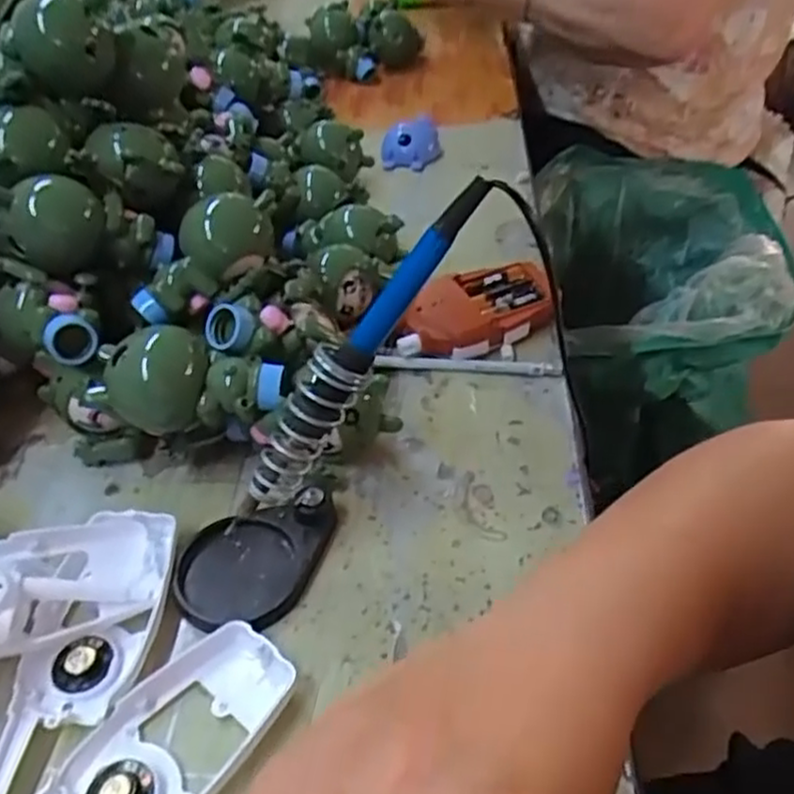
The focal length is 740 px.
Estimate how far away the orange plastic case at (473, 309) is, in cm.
52.0
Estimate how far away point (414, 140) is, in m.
0.732
